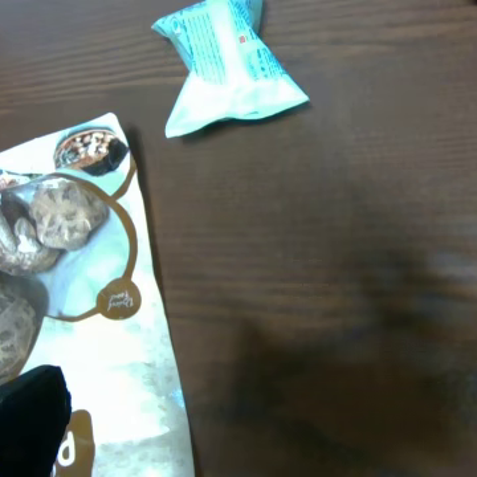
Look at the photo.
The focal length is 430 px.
sideways alignment to the mushroom snack pack seen at column 9, row 232:
Left by 13.7 cm.
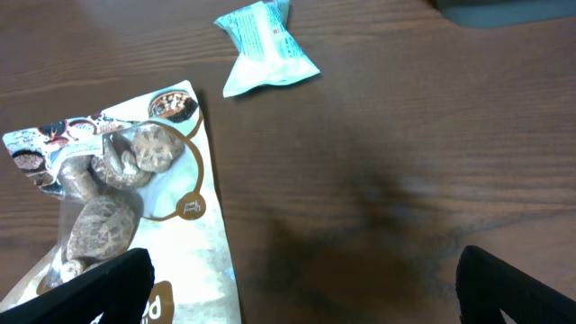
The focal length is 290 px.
sideways alignment to the teal snack pack seen at column 273, row 62:
Left by 1.5 cm.
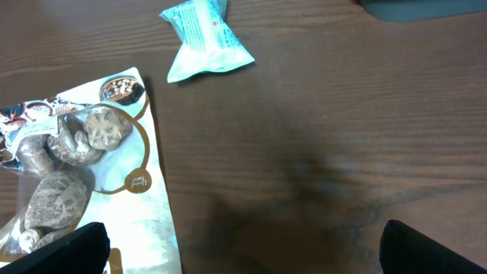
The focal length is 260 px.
sideways alignment to the teal snack pack seen at column 214, row 52:
Left by 1.6 cm.
